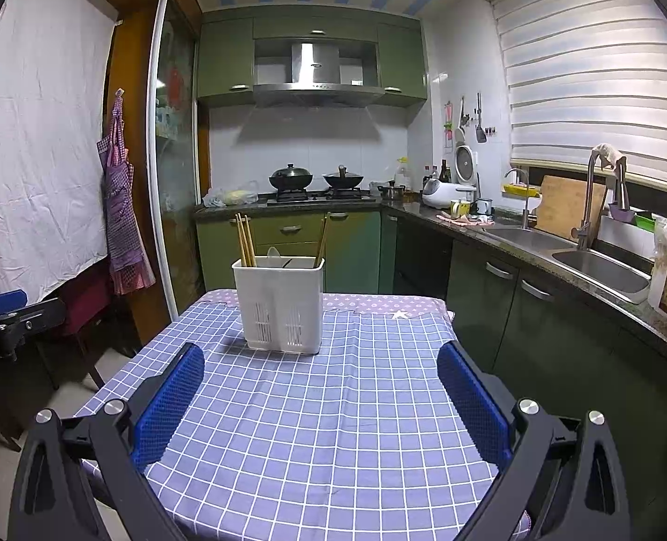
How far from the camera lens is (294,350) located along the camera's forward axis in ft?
1.574

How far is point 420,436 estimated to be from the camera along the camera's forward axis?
1.001 feet

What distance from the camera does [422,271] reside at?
4.721ft

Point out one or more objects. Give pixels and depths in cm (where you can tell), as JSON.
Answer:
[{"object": "double sink", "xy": [595, 262]}, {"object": "spoon", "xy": [273, 253]}, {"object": "blue checked cloth", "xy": [319, 426], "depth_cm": 33.0}, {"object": "white slotted utensil holder", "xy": [280, 302], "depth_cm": 44.8}]

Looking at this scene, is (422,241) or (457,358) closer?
(457,358)

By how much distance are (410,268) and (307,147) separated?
1351 millimetres

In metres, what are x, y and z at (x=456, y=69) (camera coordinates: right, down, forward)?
(0.911, -1.440, 1.559)

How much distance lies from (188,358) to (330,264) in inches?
76.33

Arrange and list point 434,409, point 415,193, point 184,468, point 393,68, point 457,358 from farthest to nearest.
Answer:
point 415,193, point 393,68, point 434,409, point 184,468, point 457,358

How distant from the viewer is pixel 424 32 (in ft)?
5.401

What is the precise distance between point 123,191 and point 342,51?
197.2 cm

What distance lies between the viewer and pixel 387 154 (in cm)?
235.7

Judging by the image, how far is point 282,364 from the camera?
0.451m

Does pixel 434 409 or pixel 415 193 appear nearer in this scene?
pixel 434 409

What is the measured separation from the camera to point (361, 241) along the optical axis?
2.010m

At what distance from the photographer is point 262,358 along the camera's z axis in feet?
1.526

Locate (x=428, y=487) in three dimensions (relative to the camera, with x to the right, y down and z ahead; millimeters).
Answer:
(106, 233, 233)

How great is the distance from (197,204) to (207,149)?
0.516 meters
